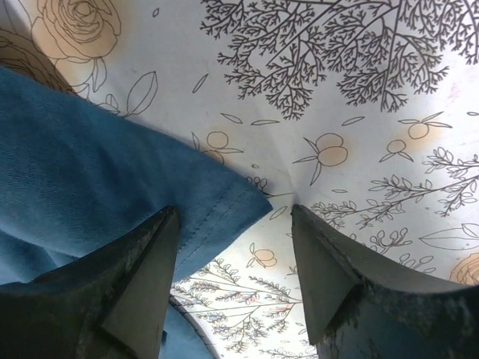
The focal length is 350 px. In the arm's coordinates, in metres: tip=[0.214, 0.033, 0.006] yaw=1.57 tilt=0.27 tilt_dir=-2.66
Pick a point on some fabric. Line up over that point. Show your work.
Fabric: pixel (33, 176)
Spot straight below the gripper: (234, 212)
Gap right in the image ≈ -0.062 m
Gap up in the image ≈ 0.035 m
Image right, in the arm's axes = (cos(yaw), sin(yaw)) = (cos(1.57), sin(1.57)) = (0.001, 1.000)
Image up, in the arm's axes = (-sin(yaw), cos(yaw)) = (-1.000, 0.001)
Move = gap right * image right + gap up * image up = -0.062 * (0.001, 1.000) + 0.035 * (-1.000, 0.001) = (-0.035, -0.062) m
Goal = tip + move = (0.214, 0.033) + (-0.035, -0.062) = (0.179, -0.029) m
Distance to move = sqrt((-0.035)^2 + (-0.062)^2) = 0.071 m
Lined up to begin with (within 0.02 m)? 0.071 >= 0.02, so no
